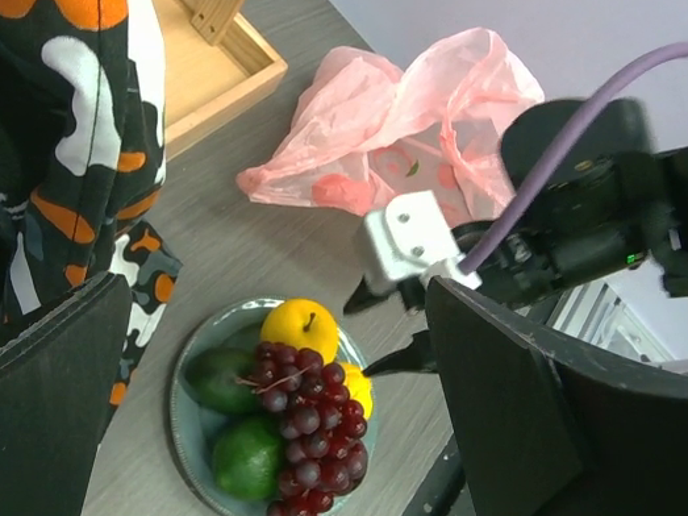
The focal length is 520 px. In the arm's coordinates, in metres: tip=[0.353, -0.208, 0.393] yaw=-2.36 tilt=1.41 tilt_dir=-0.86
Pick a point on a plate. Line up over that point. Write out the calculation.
Plate: at (182, 428)
Going straight down, the gripper lands at: (109, 438)
Offset right in the image ≈ 0.059 m
Offset up in the image ≈ 0.009 m
Image right, in the arm's axes = (cos(yaw), sin(yaw)) = (cos(-2.36), sin(-2.36)) = (-0.710, -0.704)
Image up, in the arm's axes = (-sin(yaw), cos(yaw)) = (0.704, -0.710)
Move = offset right * image right + offset up * image up = 0.059 * (-0.710, -0.704) + 0.009 * (0.704, -0.710) = (-0.036, -0.048) m
Target = tip + move = (0.353, -0.208) + (-0.036, -0.048) = (0.317, -0.256) m
Length of the move = sqrt((-0.036)^2 + (-0.048)^2) = 0.060 m
Lined up to begin with (within 0.02 m)? 0.060 >= 0.02, so no
